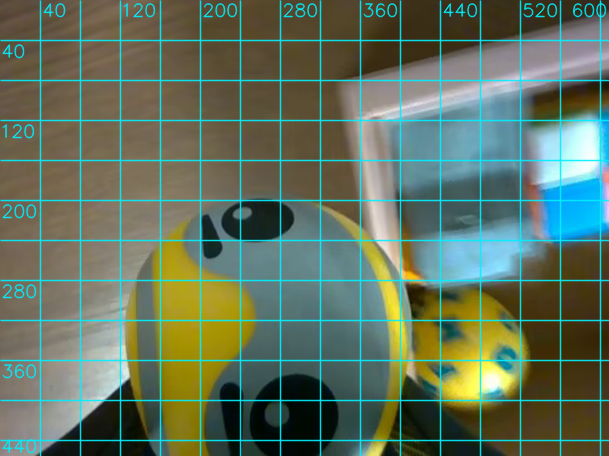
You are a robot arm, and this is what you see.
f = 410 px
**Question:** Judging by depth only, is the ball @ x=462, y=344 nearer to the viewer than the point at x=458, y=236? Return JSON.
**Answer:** {"answer": false}

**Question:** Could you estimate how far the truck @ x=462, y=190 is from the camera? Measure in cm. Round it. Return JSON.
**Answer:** {"answer_cm": 17}

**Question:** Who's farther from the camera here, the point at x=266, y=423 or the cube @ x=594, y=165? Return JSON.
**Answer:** {"answer": "cube @ x=594, y=165"}

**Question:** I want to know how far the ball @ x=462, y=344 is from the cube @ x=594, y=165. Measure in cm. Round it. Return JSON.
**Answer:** {"answer_cm": 10}

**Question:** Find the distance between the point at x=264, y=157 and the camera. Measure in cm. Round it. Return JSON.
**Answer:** {"answer_cm": 23}

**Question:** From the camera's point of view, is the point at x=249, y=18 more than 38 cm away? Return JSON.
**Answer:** {"answer": false}

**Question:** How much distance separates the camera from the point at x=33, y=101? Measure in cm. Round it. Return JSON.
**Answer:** {"answer_cm": 22}

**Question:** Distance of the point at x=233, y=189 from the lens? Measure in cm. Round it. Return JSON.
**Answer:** {"answer_cm": 24}

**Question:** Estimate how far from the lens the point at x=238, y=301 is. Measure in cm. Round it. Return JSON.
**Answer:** {"answer_cm": 7}

